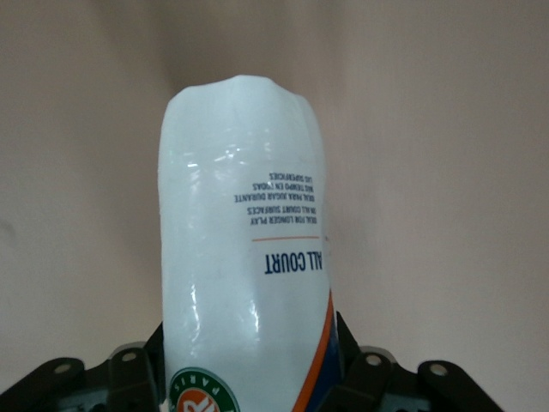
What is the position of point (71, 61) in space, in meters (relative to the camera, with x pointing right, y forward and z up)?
(-0.139, 0.223, 0.100)

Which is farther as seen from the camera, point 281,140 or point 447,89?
point 447,89

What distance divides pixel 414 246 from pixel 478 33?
0.162 meters

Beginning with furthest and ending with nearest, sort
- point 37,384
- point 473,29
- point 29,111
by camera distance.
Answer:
1. point 29,111
2. point 473,29
3. point 37,384

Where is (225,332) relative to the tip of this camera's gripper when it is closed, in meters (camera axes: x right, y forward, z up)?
(-0.006, -0.057, 0.023)

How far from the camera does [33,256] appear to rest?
0.328m

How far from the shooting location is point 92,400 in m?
0.101

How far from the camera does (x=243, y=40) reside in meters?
0.208

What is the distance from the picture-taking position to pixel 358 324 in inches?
13.54

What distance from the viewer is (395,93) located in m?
0.217

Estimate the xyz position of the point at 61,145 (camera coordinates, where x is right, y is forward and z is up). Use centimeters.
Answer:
(-16.9, 25.9, 5.0)

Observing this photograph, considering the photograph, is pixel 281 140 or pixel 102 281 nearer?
pixel 281 140

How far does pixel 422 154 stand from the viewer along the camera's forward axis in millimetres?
238

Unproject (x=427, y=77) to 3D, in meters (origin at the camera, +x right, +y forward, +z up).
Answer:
(0.096, 0.210, 0.084)

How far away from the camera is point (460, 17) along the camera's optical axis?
0.191 m

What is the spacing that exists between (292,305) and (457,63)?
18.7cm

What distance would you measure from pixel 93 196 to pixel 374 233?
24.1cm

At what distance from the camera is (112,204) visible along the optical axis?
285mm

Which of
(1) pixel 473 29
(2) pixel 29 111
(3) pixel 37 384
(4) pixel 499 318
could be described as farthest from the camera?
(4) pixel 499 318

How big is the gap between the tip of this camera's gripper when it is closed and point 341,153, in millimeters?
142

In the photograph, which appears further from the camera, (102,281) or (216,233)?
(102,281)

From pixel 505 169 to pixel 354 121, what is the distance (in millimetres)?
117

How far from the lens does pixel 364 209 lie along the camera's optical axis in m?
0.268

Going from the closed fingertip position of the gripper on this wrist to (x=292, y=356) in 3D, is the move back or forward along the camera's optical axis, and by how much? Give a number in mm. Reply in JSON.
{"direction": "back", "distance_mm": 57}

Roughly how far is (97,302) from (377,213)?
30.8 cm

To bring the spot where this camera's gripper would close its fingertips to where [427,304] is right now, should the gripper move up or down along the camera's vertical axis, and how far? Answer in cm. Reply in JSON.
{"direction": "down", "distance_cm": 2.9}

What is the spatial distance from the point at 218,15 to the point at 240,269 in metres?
0.167
